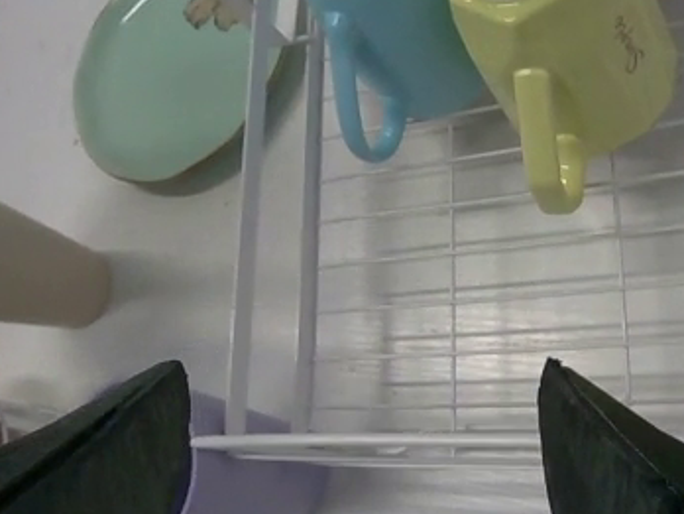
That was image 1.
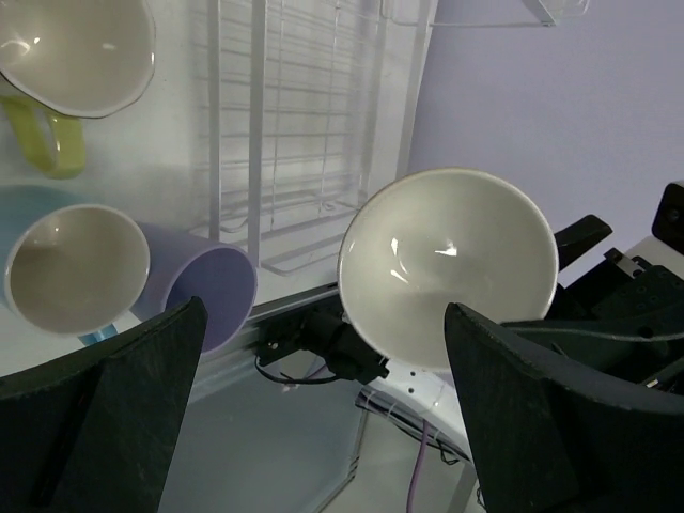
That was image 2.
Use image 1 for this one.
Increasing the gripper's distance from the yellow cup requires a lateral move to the left.
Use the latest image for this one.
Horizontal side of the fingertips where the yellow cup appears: left
